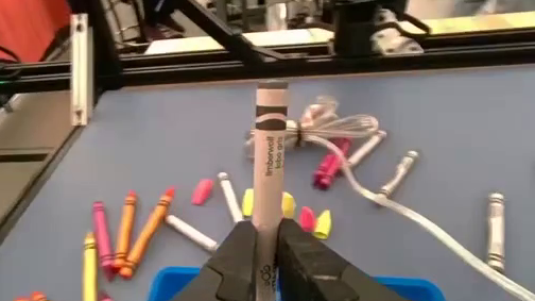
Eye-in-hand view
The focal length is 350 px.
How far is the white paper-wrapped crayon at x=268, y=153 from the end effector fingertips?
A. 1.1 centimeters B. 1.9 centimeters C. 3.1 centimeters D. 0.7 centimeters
C. 3.1 centimeters
